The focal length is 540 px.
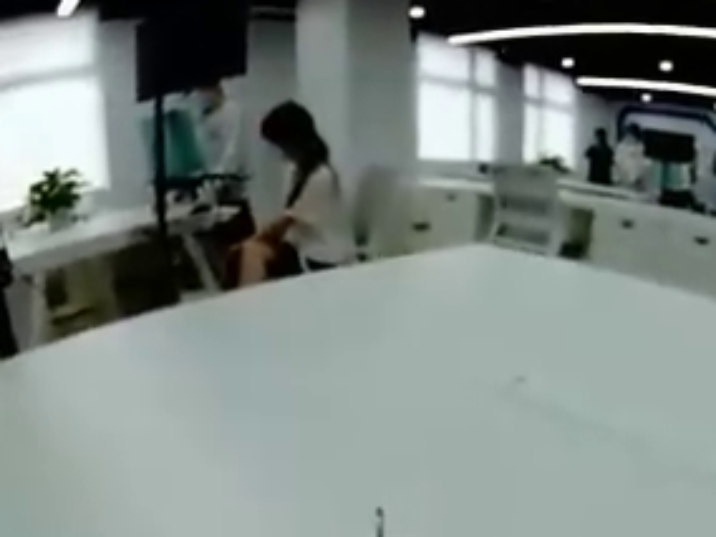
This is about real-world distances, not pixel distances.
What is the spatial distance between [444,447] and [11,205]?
4.327 meters

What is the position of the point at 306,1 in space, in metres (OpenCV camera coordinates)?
(-0.452, -2.336, 4.169)

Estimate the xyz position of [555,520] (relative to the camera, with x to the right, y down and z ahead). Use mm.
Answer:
(112, 136, 258)

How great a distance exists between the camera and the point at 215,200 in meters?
2.356

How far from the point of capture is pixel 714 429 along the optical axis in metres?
0.349

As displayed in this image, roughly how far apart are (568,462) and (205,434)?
0.853ft

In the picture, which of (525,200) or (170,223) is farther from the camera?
(525,200)

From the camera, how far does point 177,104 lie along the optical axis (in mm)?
1756

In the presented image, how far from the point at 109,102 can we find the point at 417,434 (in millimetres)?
4449

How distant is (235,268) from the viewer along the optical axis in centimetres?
215.2

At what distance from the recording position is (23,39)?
3.399 metres

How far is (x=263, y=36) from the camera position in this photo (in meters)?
4.653

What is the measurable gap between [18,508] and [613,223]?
8.791ft

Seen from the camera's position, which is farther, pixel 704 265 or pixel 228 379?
pixel 704 265

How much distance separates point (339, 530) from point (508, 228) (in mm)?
2883

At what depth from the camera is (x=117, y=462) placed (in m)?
0.333

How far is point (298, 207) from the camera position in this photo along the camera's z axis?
2183 millimetres

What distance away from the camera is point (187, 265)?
2.330 metres

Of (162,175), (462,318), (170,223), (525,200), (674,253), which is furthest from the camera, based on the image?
(525,200)

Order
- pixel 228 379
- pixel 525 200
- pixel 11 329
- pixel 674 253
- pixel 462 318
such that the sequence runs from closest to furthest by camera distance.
pixel 228 379 < pixel 462 318 < pixel 11 329 < pixel 674 253 < pixel 525 200

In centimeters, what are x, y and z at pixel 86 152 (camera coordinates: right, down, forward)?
(-215.7, -106.5, 389.5)

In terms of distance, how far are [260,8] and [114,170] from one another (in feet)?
6.408

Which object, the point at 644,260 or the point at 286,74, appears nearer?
the point at 644,260
